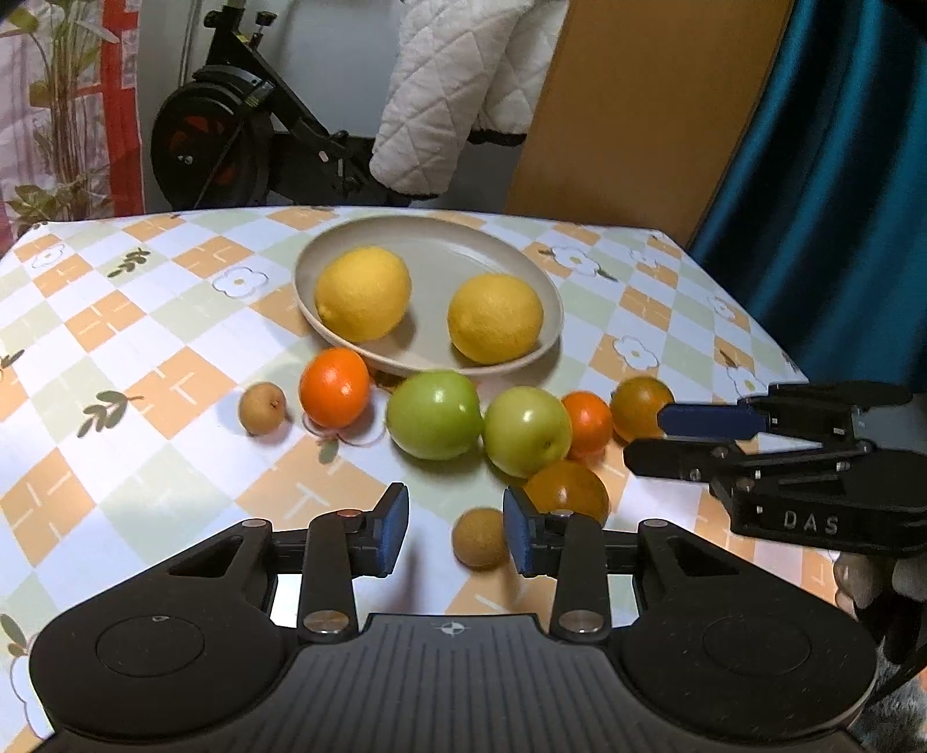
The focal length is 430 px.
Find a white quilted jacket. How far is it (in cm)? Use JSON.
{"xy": [471, 66], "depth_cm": 58.3}
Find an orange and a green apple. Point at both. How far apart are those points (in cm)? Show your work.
Orange: pixel (336, 377), depth ≈ 21.2 cm
Green apple: pixel (526, 432), depth ≈ 20.7 cm
Gap across the image ≈ 9.8 cm
Depth gap = 21.2 - 20.7 = 0.5 cm
Total distance = √(gap across the image² + depth gap²) = √(9.8² + 0.5²) = 9.8 cm
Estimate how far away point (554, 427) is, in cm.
21.2
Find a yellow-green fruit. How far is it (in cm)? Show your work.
Position in the image: (365, 288)
Opposite edges: (317, 312), (409, 277)
Size in the image = √((409 - 317)² + (312 - 277)²) = 98 px
Actual size ≈ 5.9 cm
Depth = focal length · actual size / size in the image = 430 · 5.9 / 98 = 25.9 cm
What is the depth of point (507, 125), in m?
0.70
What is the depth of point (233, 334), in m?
0.26
